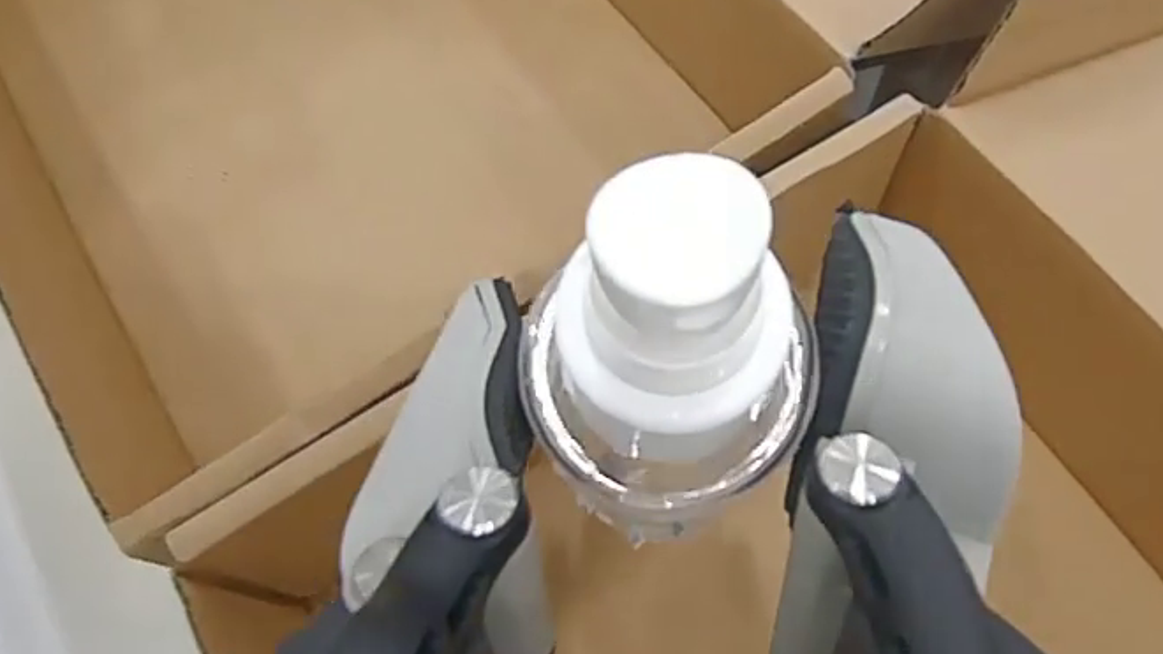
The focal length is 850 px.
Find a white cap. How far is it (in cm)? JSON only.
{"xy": [675, 302], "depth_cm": 8.5}
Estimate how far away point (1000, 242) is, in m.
0.229
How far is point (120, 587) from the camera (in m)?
0.167
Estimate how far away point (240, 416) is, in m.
0.250
